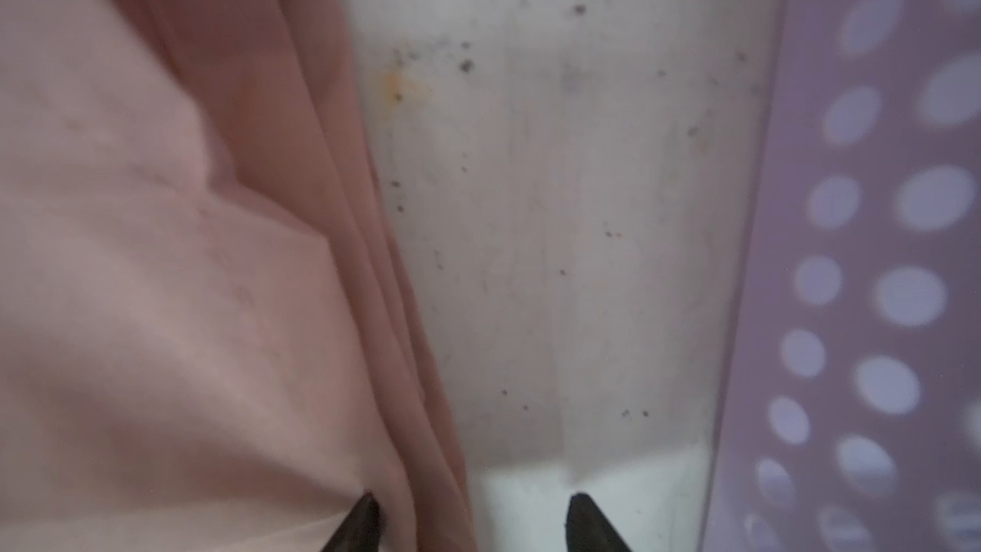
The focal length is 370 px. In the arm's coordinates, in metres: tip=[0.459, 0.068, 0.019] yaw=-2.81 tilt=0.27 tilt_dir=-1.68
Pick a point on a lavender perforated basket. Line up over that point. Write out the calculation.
Lavender perforated basket: pixel (875, 296)
Spot straight below the gripper: (469, 501)
Error right in the image ≈ 0.068 m
Error up in the image ≈ 0.057 m
Image right, in the arm's axes = (cos(yaw), sin(yaw)) = (cos(-2.81), sin(-2.81)) = (-0.946, -0.326)
Image up, in the arm's axes = (-sin(yaw), cos(yaw)) = (0.326, -0.946)
Move = error right × image right + error up × image up = 0.068 × (-0.946, -0.326) + 0.057 × (0.326, -0.946) = (-0.046, -0.076) m
Target = tip + move = (0.459, 0.068) + (-0.046, -0.076) = (0.413, -0.008) m
Length of the move = √((-0.046)² + (-0.076)²) = 0.089 m
Lined up already (within 0.02 m)? 0.089 ≥ 0.02, so no
